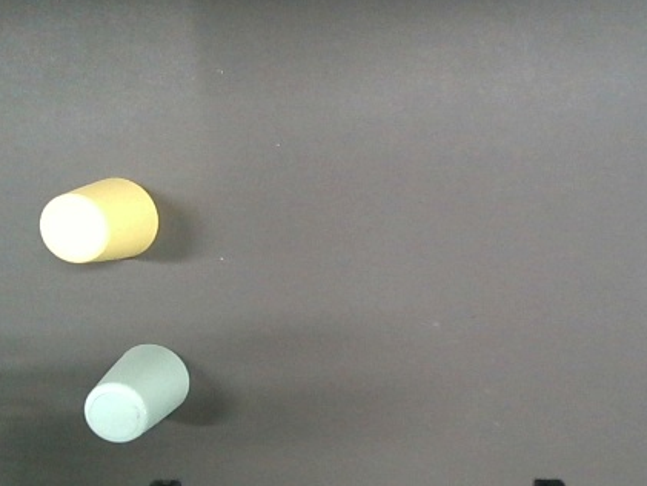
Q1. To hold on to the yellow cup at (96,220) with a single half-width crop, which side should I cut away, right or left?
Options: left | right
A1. right

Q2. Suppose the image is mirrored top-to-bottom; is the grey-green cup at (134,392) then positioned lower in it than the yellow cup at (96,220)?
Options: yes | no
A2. no

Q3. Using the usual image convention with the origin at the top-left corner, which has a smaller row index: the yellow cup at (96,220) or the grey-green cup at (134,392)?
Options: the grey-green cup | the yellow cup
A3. the yellow cup

